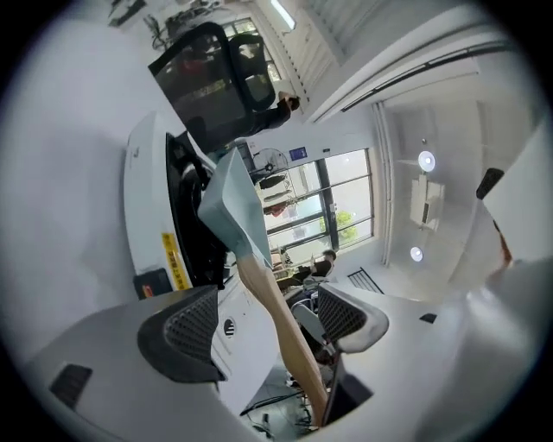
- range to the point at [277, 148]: 2.93 m
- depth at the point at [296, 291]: 1.75 m
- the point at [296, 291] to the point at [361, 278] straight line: 4.10 m
